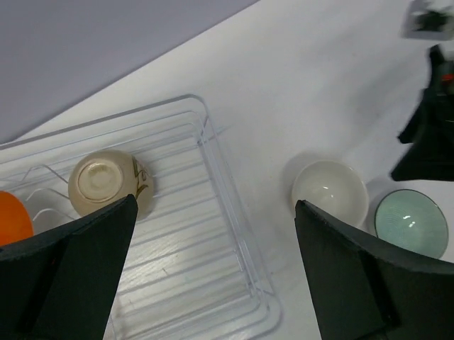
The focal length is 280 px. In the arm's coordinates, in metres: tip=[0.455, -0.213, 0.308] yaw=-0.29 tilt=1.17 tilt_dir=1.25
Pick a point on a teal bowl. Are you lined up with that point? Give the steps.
Teal bowl: pixel (410, 222)
Spot straight below the gripper: (208, 236)
Error right in the image ≈ 0.321 m
Error up in the image ≈ 0.027 m
Image right, in the arm's axes = (cos(yaw), sin(yaw)) = (cos(-0.29), sin(-0.29)) = (0.958, -0.286)
Image up, in the arm's axes = (-sin(yaw), cos(yaw)) = (0.286, 0.958)
Move = error right × image right + error up × image up = 0.321 × (0.958, -0.286) + 0.027 × (0.286, 0.958) = (0.315, -0.066) m
New position = tip + move = (0.455, -0.213) + (0.315, -0.066) = (0.770, -0.279) m
Distance to move = √(0.315² + (-0.066)²) = 0.322 m
Lined up (within 0.02 m)? 0.322 ≥ 0.02, so no
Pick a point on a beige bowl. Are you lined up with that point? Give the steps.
Beige bowl: pixel (109, 175)
Spot straight below the gripper: (208, 236)
Error right in the image ≈ -0.130 m
Error up in the image ≈ 0.070 m
Image right, in the arm's axes = (cos(yaw), sin(yaw)) = (cos(-0.29), sin(-0.29)) = (0.958, -0.286)
Image up, in the arm's axes = (-sin(yaw), cos(yaw)) = (0.286, 0.958)
Move = error right × image right + error up × image up = -0.130 × (0.958, -0.286) + 0.070 × (0.286, 0.958) = (-0.105, 0.104) m
New position = tip + move = (0.455, -0.213) + (-0.105, 0.104) = (0.350, -0.109) m
Distance to move = √((-0.105)² + 0.104²) = 0.148 m
Lined up (within 0.02 m)? 0.148 ≥ 0.02, so no
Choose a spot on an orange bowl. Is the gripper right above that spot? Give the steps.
Orange bowl: pixel (16, 227)
Spot straight below the gripper: (208, 236)
Error right in the image ≈ -0.232 m
Error up in the image ≈ 0.001 m
Image right, in the arm's axes = (cos(yaw), sin(yaw)) = (cos(-0.29), sin(-0.29)) = (0.958, -0.286)
Image up, in the arm's axes = (-sin(yaw), cos(yaw)) = (0.286, 0.958)
Move = error right × image right + error up × image up = -0.232 × (0.958, -0.286) + 0.001 × (0.286, 0.958) = (-0.222, 0.067) m
New position = tip + move = (0.455, -0.213) + (-0.222, 0.067) = (0.233, -0.146) m
Distance to move = √((-0.222)² + 0.067²) = 0.232 m
Lined up (within 0.02 m)? 0.232 ≥ 0.02, so no
